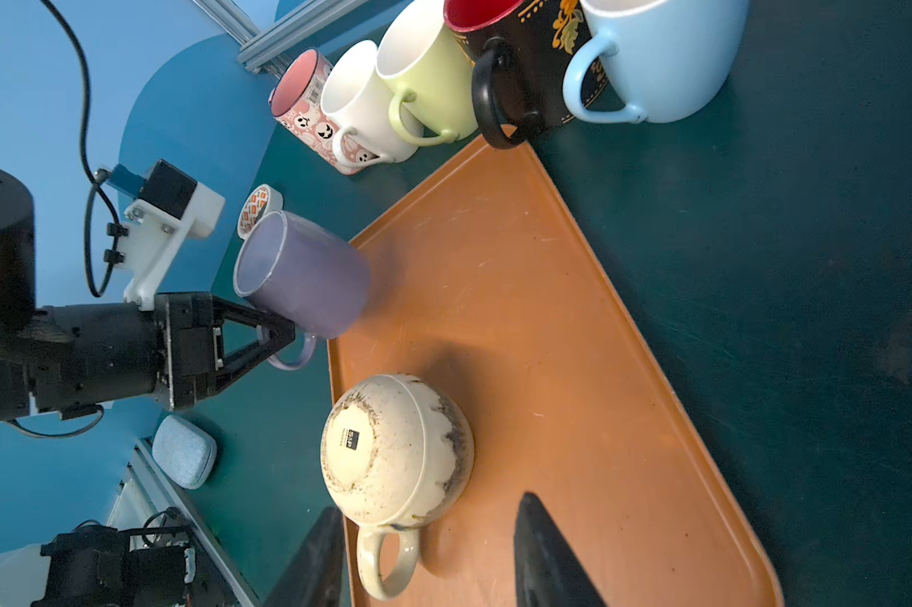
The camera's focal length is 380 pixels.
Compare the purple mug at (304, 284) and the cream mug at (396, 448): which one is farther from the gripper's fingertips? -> purple mug
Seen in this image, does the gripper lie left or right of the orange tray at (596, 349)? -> left
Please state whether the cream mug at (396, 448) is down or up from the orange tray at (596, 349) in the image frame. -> down
